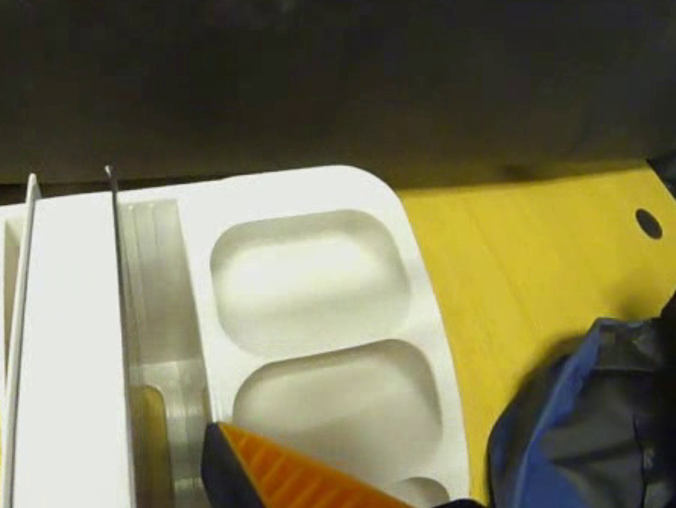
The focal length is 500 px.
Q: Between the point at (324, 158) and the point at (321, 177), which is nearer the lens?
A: point at (321, 177)
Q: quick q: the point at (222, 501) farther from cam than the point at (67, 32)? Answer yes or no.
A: no
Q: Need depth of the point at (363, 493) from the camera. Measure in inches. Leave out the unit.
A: 4.5
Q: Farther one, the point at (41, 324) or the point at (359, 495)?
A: point at (41, 324)
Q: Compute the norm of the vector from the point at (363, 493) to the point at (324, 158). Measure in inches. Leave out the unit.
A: 15.0
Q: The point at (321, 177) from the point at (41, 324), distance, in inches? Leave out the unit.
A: 6.4
